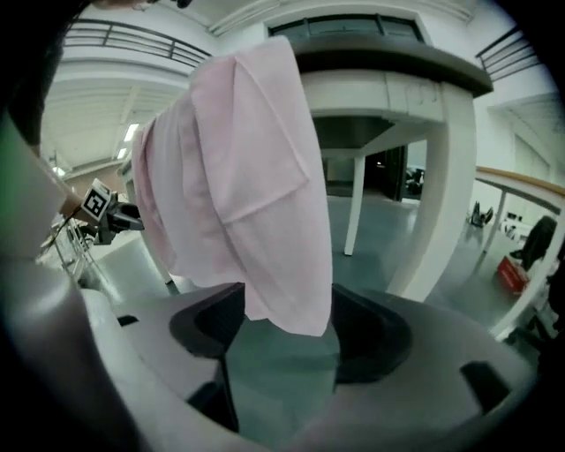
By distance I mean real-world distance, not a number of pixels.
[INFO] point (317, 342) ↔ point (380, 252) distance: 29 inches
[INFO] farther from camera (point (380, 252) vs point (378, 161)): point (378, 161)
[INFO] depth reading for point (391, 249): 33 inches
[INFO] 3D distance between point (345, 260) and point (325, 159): 91 inches
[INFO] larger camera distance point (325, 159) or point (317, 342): point (325, 159)
